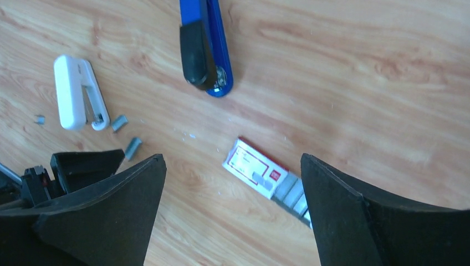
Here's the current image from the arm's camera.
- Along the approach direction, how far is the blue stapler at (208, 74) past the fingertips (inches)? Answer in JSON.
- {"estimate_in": 4.1}
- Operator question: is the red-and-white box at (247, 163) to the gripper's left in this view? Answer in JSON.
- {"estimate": false}
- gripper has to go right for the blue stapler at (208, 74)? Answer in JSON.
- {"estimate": false}
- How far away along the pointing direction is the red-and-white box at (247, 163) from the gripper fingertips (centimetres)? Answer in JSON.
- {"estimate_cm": 6.3}
